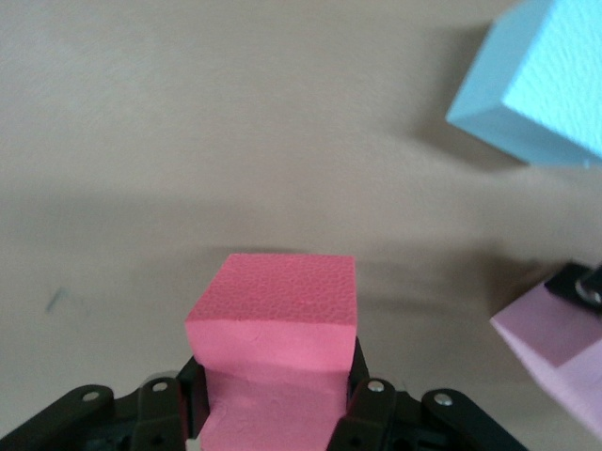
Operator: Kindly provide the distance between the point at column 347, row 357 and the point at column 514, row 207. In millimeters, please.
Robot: About 154 millimeters, straight-line.
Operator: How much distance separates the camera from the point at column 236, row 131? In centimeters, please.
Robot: I'd estimate 20.5 centimeters.
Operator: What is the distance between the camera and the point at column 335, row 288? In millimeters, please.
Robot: It's about 137 millimeters away.
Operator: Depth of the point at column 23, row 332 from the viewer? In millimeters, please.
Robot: It's roughly 227 millimeters from the lens.
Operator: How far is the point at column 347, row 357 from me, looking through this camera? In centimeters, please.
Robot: That's 12.1 centimeters.
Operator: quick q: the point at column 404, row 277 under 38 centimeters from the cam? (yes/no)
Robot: Yes.
